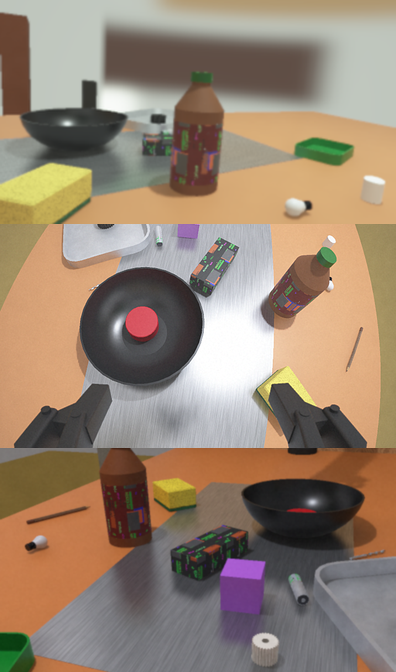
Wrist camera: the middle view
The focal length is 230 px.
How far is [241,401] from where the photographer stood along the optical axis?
0.36 m

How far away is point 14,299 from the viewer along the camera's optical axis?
370 mm

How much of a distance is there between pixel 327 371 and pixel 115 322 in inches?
16.39

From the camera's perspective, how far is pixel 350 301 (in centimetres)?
46.0

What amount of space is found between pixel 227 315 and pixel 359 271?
43.3 centimetres

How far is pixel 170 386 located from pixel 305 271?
0.28m

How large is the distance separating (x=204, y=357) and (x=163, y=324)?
9.0cm

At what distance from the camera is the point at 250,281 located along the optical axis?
43.8 centimetres

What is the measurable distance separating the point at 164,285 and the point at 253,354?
19.7cm

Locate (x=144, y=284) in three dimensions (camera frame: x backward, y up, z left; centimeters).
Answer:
(-37.6, 8.9, 9.2)

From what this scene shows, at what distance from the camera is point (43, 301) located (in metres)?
0.38

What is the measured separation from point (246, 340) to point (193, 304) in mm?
117

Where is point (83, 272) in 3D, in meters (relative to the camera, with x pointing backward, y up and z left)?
(-0.405, 0.128, 0.234)

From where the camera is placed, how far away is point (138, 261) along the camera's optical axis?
42.5cm

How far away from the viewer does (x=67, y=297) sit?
385 mm

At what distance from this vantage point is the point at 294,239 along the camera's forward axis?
496 mm

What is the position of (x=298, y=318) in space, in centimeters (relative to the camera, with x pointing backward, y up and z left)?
(-42.5, 3.4, -20.4)

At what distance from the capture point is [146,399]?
347 millimetres
